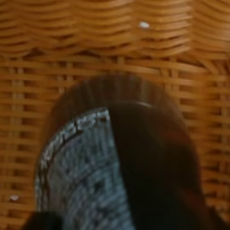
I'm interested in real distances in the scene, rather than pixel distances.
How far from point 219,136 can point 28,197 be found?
8.2 centimetres

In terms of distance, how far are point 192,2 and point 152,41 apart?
28mm

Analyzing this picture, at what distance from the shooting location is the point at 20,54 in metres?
0.21

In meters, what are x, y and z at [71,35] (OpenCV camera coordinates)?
(-0.017, -0.031, 0.197)

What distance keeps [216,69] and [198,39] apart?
1.8 centimetres

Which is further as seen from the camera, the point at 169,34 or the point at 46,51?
the point at 46,51

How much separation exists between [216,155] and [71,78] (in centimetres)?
6.6

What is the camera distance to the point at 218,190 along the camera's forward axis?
0.20 meters

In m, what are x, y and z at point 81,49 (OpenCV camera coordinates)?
(-0.014, -0.026, 0.205)

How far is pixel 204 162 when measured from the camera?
0.20m

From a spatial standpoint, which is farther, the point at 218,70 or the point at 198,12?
the point at 218,70

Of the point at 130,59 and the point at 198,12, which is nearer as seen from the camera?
the point at 198,12

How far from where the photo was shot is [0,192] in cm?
21.3

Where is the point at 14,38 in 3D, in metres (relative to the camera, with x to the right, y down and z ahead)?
(-0.039, -0.030, 0.200)

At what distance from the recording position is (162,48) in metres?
0.20

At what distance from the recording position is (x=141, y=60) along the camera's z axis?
20.5 centimetres

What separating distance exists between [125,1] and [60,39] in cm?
3.7

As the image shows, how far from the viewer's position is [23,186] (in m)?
0.21

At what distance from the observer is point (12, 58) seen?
213mm

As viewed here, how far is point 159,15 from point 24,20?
0.05 m

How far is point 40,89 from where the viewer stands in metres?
0.21
